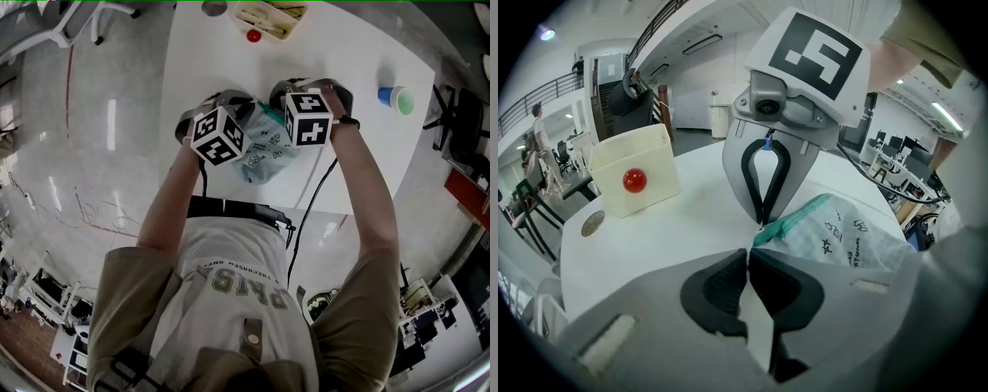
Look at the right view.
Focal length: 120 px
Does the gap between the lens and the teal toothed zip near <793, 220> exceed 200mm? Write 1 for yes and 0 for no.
0
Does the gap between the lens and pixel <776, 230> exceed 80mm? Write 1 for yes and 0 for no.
1
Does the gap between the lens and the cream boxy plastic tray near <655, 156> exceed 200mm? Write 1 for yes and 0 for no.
0
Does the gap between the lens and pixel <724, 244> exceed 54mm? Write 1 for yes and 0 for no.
1
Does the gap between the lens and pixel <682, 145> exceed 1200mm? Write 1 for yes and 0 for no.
1
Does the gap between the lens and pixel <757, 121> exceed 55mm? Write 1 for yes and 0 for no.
1
